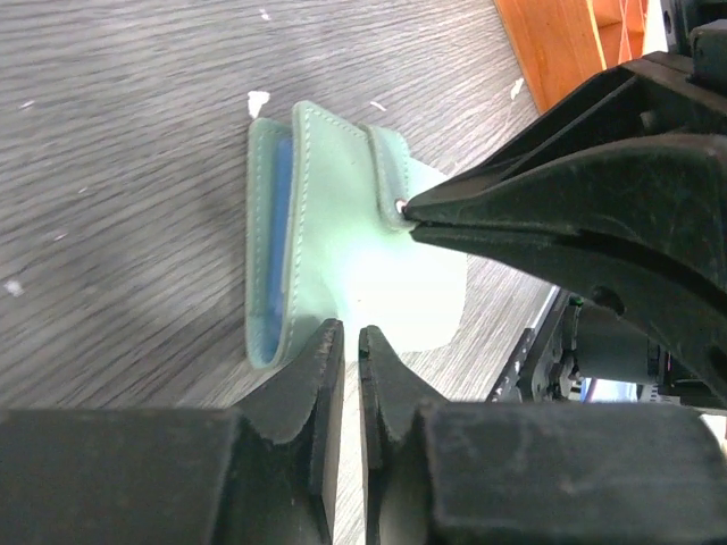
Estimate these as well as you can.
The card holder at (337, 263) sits 15 centimetres from the camera.
